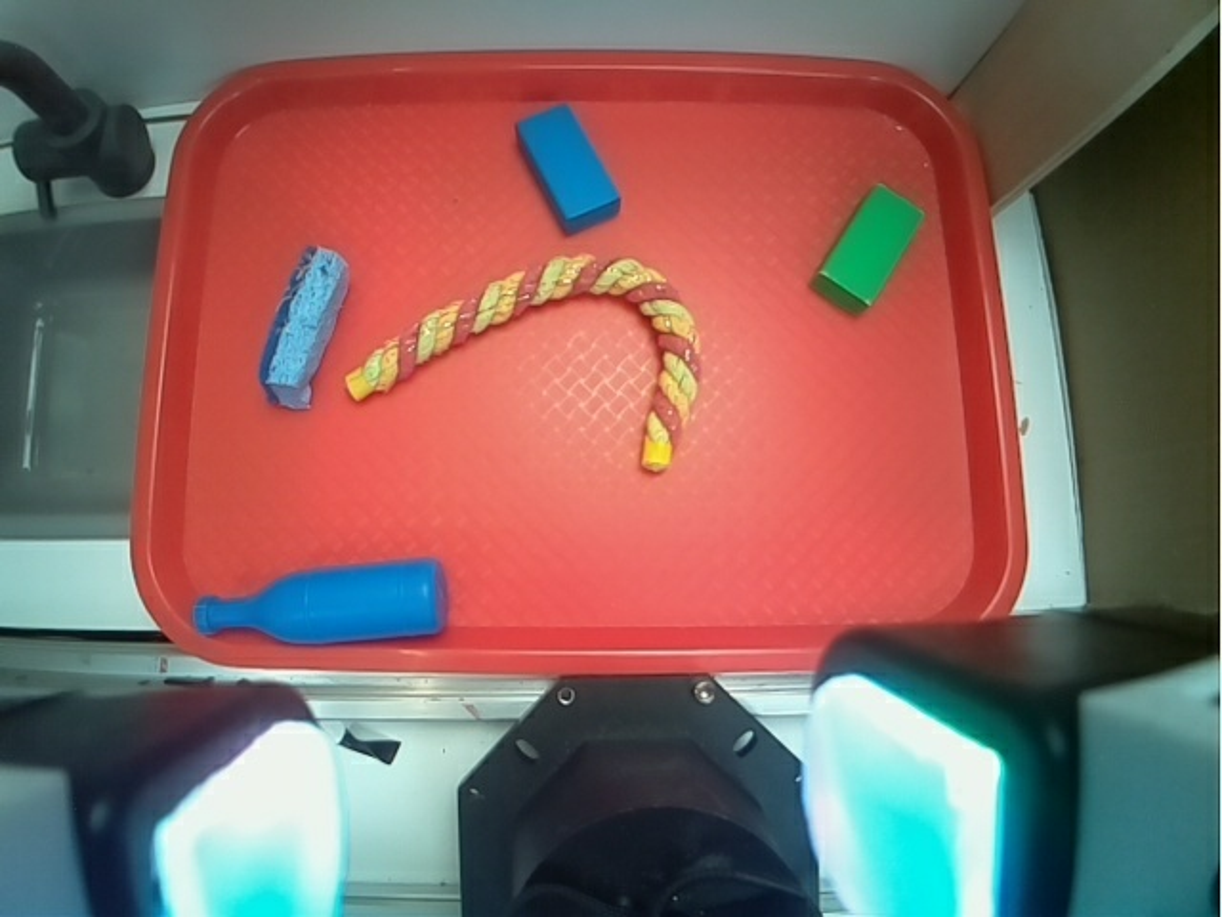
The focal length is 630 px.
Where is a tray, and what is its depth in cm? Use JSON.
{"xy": [575, 612], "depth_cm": 28.1}
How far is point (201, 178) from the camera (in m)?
0.30
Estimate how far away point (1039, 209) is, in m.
0.31
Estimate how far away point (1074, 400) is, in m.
0.30
